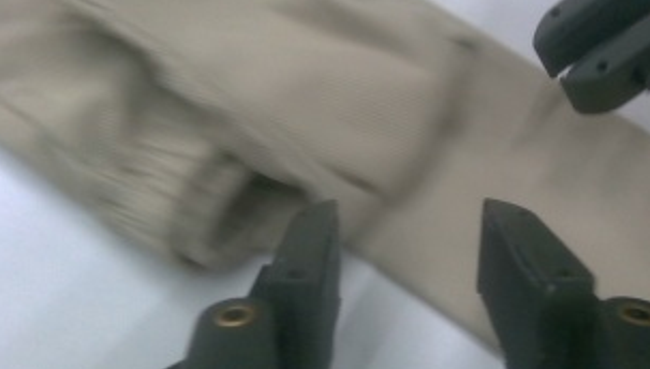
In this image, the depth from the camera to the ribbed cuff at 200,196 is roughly 12.7 cm.
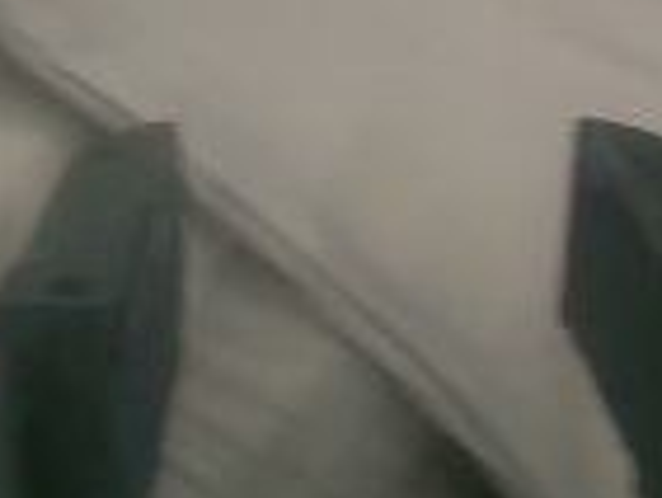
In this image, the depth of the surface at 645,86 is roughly 18.0 cm.
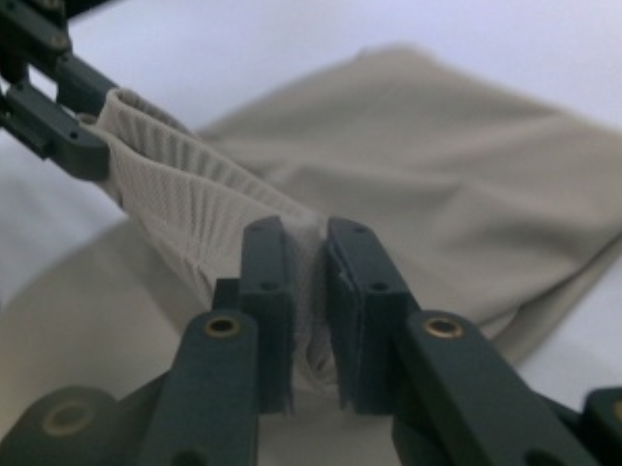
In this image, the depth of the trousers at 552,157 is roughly 20.5 cm.
